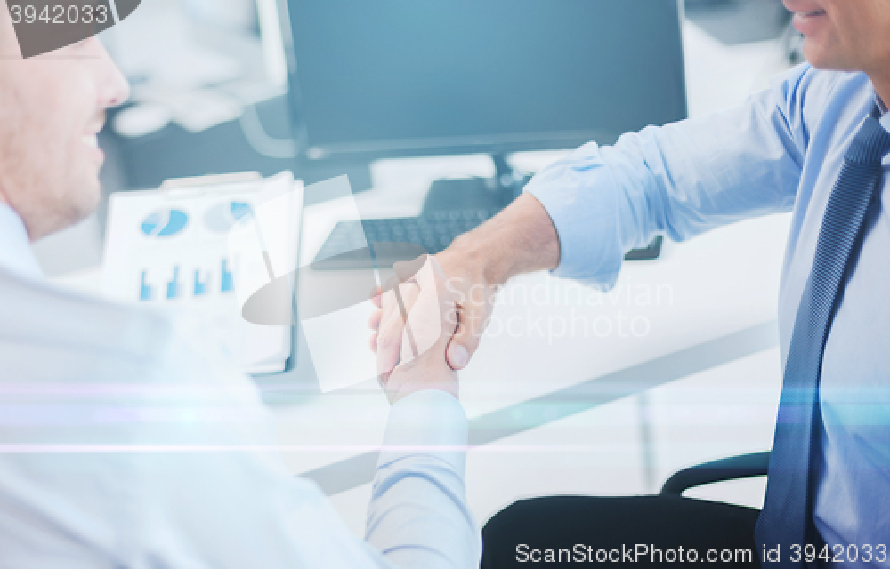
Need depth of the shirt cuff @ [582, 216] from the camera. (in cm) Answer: 104 cm
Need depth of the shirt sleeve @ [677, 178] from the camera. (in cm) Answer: 105 cm
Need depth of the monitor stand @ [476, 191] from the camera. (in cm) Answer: 123 cm
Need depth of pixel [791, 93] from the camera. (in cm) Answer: 100 cm
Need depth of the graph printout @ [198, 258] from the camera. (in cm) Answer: 109 cm
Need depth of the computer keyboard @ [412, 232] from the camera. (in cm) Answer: 114 cm
